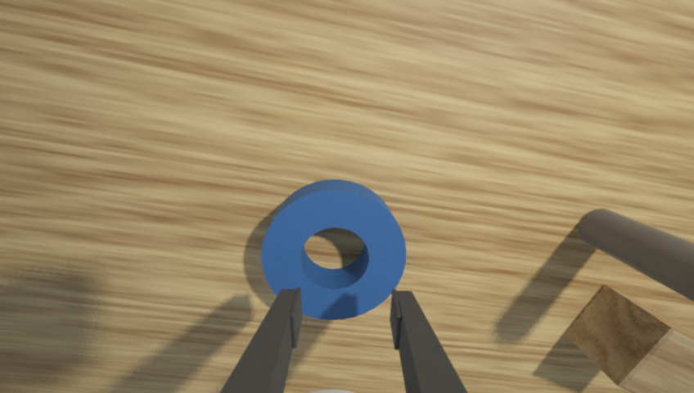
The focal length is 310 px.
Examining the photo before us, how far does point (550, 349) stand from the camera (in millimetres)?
192

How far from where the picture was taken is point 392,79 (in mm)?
140

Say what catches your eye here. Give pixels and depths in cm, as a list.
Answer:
- cylinder (642,248): 13.4 cm
- cube (635,344): 15.4 cm

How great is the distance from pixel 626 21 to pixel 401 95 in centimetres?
10.5

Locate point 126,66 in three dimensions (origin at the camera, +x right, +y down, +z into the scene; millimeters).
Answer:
(-94, -55, 132)

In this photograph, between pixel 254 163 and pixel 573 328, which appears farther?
pixel 573 328

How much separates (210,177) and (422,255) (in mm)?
116

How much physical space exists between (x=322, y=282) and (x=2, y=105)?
160mm

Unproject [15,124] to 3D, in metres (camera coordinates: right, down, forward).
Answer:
(-0.146, -0.032, 0.136)

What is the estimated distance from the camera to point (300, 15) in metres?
0.13

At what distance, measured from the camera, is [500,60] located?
14.0 cm

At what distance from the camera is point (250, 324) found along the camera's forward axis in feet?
0.57

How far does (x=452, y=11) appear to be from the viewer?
5.25 inches

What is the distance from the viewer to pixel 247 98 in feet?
0.46

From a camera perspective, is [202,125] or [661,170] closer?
[202,125]

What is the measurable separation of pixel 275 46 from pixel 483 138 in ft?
0.35

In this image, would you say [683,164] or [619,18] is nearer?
[619,18]

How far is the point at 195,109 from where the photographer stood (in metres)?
0.14
